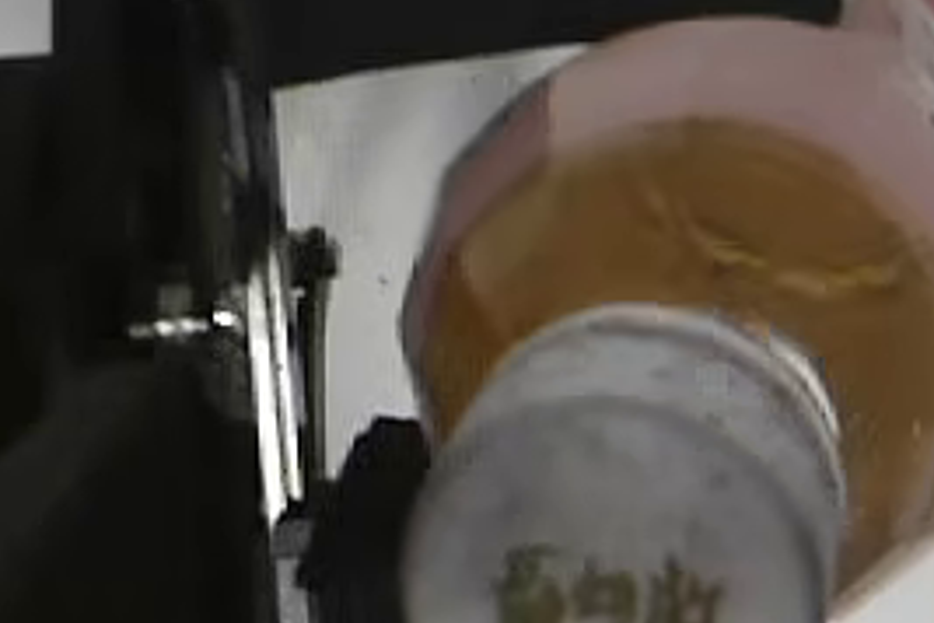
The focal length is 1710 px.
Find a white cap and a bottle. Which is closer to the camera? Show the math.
White cap: at (627, 512), depth ≈ 11.5 cm
Bottle: at (722, 285), depth ≈ 15.3 cm
Depths: 11.5 < 15.3
Answer: white cap
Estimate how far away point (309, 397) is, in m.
0.236
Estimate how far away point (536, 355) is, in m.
0.127
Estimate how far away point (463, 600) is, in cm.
11.8
